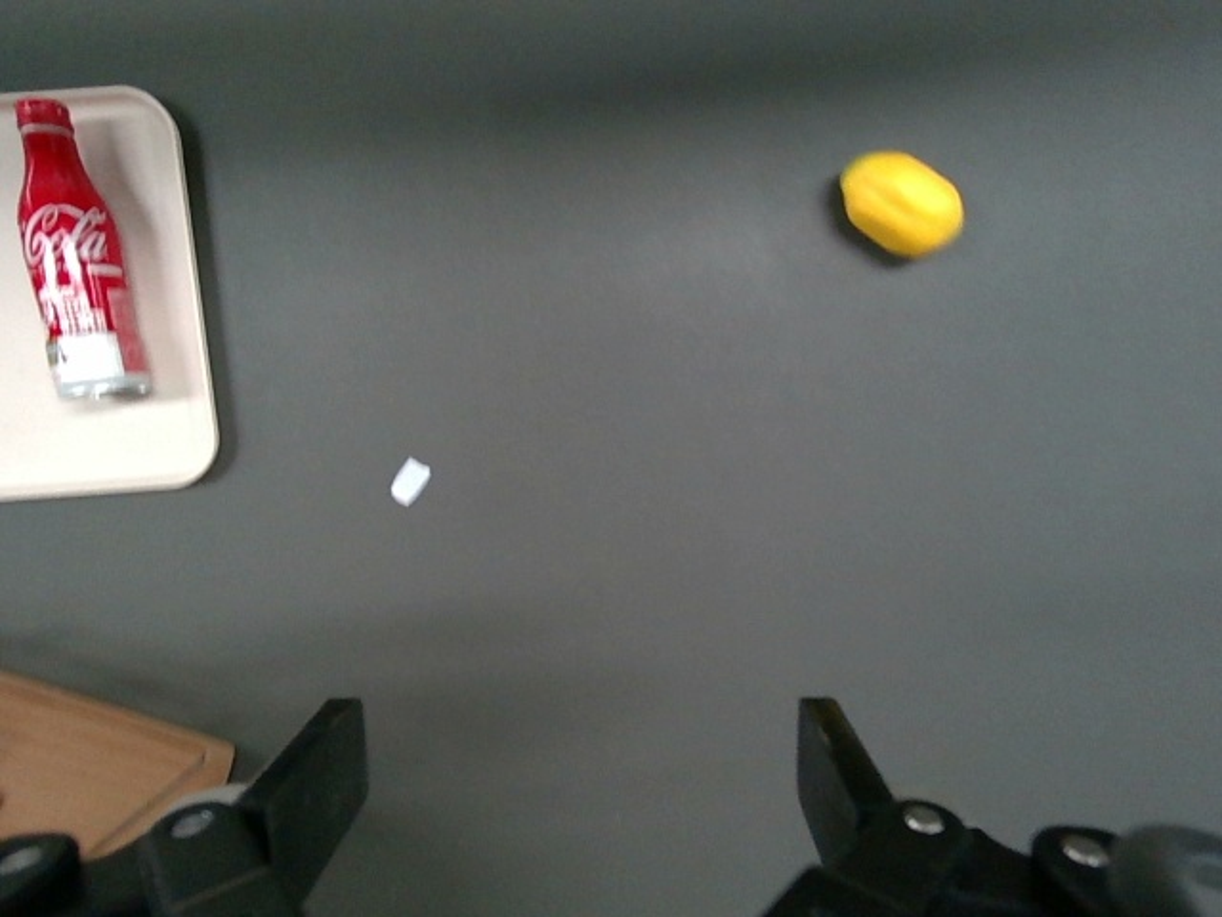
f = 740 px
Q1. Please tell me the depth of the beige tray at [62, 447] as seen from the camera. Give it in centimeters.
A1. About 51.5 centimeters

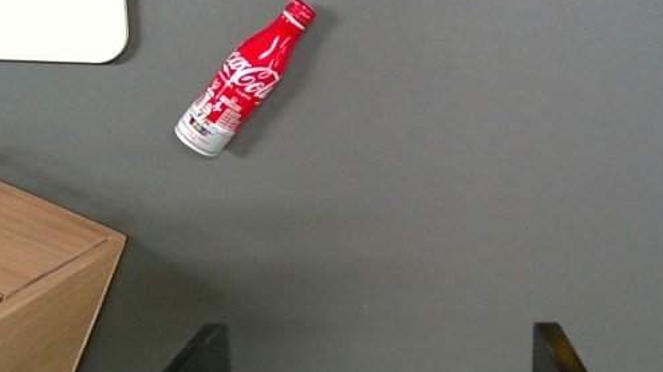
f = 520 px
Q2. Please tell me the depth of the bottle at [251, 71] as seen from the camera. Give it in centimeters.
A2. About 51.0 centimeters

